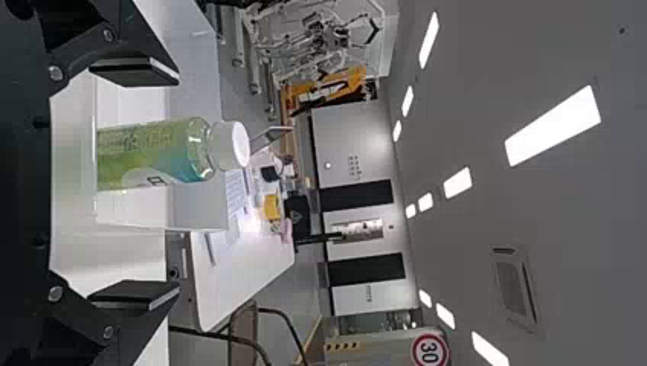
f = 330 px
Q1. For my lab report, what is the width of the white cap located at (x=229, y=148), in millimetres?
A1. Looks like 36 millimetres.

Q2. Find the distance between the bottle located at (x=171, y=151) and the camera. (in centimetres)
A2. It's 26.5 centimetres away.

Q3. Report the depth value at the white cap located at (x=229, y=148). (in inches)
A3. 11.0 inches.

